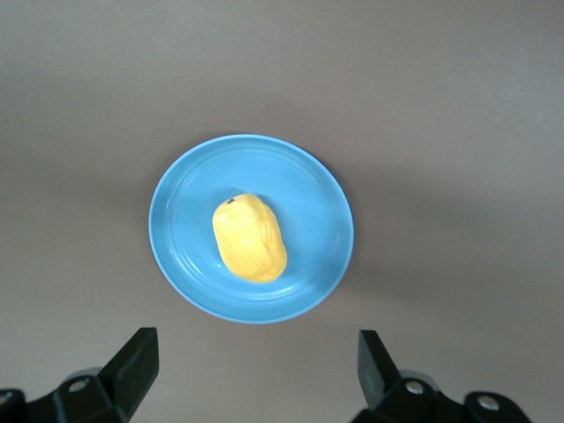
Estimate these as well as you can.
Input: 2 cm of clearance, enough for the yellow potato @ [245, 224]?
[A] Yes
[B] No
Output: B
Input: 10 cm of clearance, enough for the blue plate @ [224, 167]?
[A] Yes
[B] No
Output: B
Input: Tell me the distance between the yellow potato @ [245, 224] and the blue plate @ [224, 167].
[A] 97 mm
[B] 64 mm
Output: B
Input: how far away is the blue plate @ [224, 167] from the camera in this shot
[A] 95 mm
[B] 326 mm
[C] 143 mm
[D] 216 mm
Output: B
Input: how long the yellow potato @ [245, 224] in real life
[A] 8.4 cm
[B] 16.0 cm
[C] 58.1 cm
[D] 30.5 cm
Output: A
